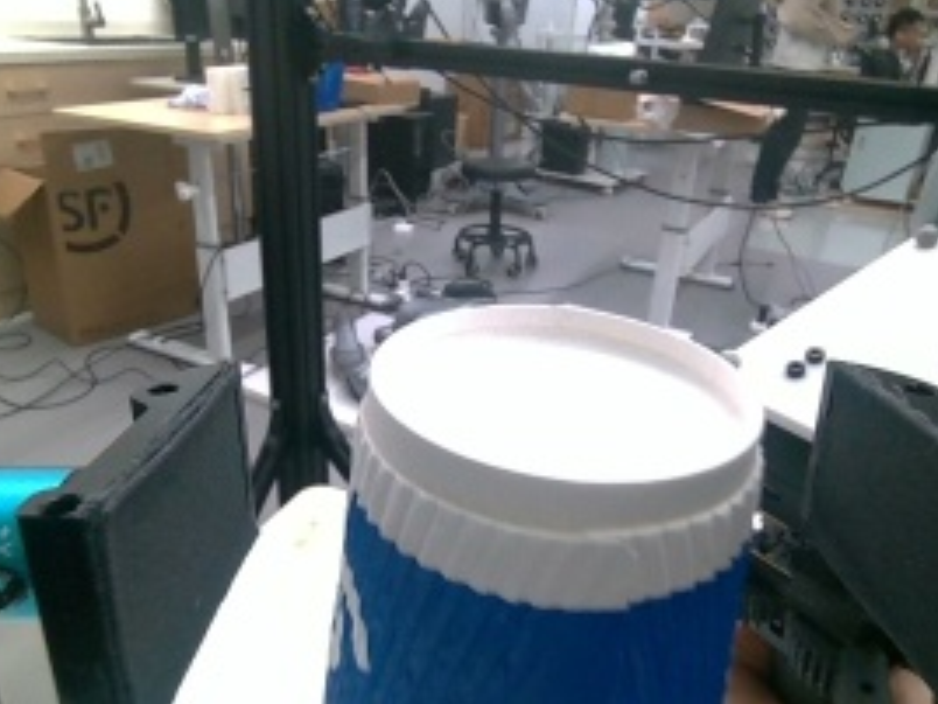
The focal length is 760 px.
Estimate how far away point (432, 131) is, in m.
4.16
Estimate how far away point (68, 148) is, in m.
2.22
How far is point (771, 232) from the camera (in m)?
3.64
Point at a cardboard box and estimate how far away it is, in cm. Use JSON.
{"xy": [92, 218], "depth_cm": 234.3}
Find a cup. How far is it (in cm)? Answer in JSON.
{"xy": [558, 467], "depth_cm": 7.2}
